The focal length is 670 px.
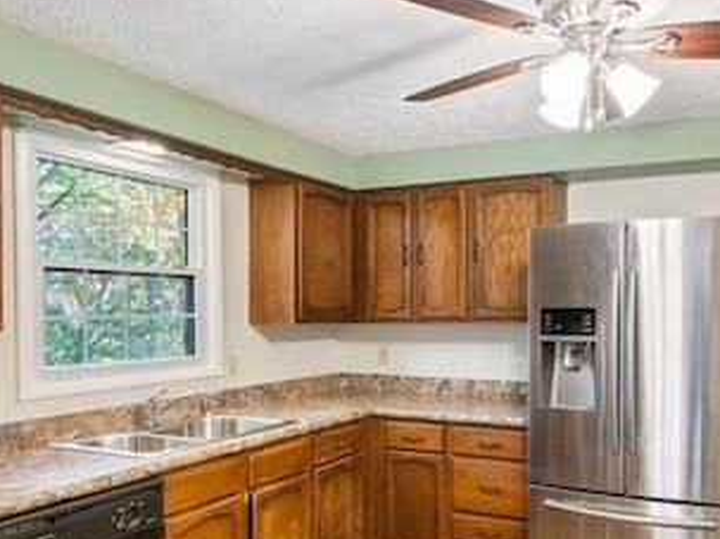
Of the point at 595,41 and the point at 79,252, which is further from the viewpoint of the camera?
the point at 79,252

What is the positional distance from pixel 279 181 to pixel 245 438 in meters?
1.45

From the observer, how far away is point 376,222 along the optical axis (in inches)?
158

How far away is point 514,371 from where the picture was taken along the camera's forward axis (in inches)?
149

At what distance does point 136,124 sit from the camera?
283 cm

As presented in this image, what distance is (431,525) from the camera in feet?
11.0

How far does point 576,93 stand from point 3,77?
71.8 inches

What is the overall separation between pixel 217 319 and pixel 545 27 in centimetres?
240

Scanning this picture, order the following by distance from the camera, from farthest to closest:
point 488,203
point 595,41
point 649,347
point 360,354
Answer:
point 360,354, point 488,203, point 649,347, point 595,41

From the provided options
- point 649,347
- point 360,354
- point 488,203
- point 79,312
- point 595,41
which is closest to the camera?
point 595,41

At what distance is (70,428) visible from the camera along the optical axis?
9.18 feet

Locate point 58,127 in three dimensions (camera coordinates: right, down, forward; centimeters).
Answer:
(-115, -54, 285)

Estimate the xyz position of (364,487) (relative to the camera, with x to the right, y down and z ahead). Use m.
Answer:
(0.04, 1.17, 3.51)

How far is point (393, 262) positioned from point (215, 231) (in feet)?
3.27

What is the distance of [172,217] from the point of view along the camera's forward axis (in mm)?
3483

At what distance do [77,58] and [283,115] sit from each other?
955mm

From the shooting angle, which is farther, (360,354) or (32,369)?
(360,354)

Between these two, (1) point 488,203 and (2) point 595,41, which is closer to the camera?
(2) point 595,41

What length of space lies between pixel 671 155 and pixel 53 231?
2.74 meters

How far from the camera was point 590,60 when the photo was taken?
173 centimetres

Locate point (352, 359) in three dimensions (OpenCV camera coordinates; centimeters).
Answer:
(-2, 60, 436)

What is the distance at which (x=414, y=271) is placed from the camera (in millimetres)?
3827

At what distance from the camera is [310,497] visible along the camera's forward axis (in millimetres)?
3108
